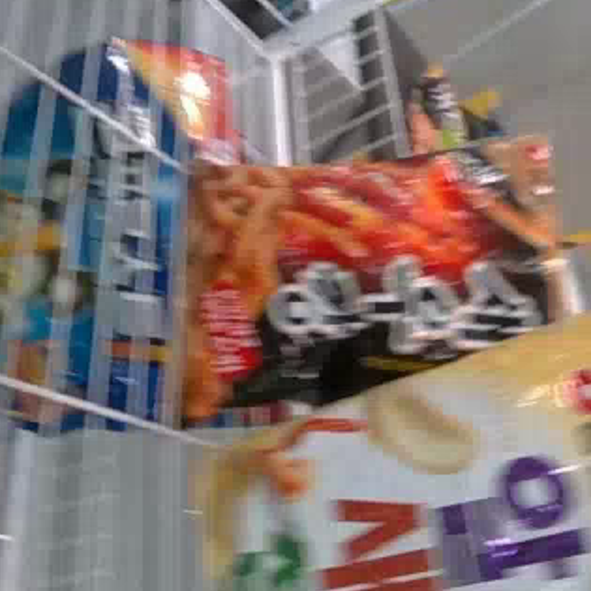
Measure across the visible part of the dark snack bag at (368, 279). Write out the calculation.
Real span ≈ 18.4 cm
Edges: (189, 294), (552, 265)
Apparent span = √((552 - 189)² + (294 - 265)²) = 364 px
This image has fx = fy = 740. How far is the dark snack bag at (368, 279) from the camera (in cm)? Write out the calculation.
Distance = focal length · real span / apparent span = 740 · 18.4 / 364 = 37.4 cm
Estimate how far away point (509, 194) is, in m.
0.393
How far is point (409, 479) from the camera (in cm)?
28.9
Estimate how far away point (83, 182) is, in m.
0.468
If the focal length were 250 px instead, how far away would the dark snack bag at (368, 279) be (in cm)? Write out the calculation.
Distance = focal length · real span / apparent span = 250 · 18.4 / 364 = 12.6 cm
